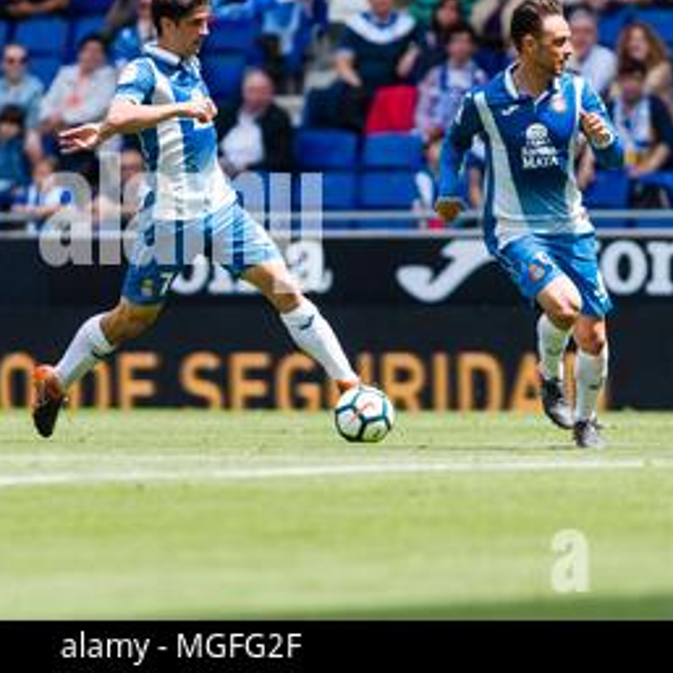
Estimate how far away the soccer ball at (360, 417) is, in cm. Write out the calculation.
Edges: (333, 413), (395, 413)
True span ~ 30.5 cm
Span in the image = 395 - 333 = 62 px
Focal length ~ 3060 px
Distance from the camera = focal length * true span / span in the image = 3060 * 30.5 / 62 = 1505.3 cm
